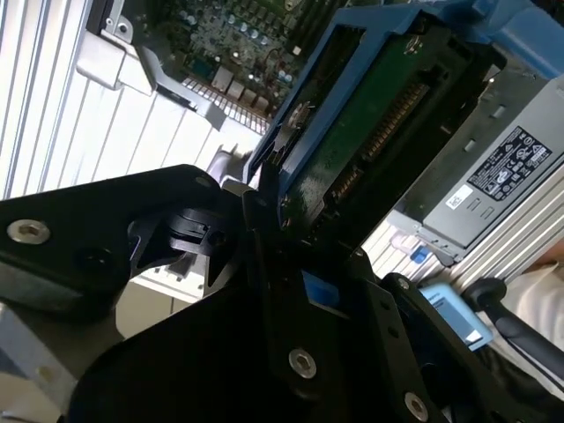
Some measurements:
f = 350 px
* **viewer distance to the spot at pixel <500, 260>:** 61 centimeters.
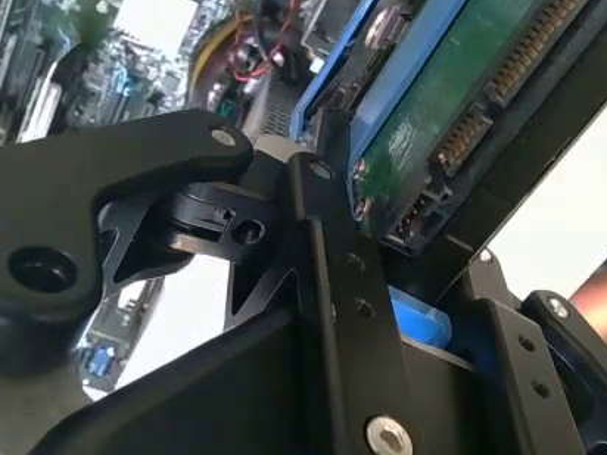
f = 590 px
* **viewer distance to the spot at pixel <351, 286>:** 9 centimeters.
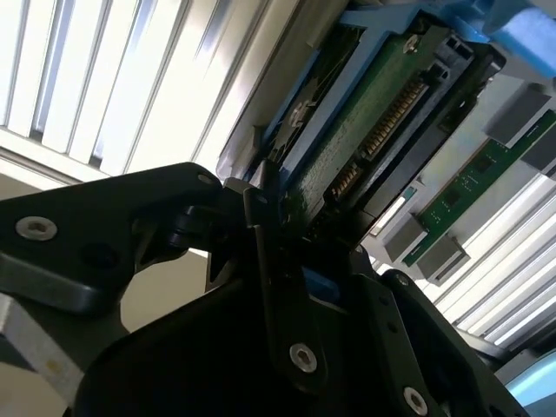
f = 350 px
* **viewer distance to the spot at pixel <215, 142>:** 24 centimeters.
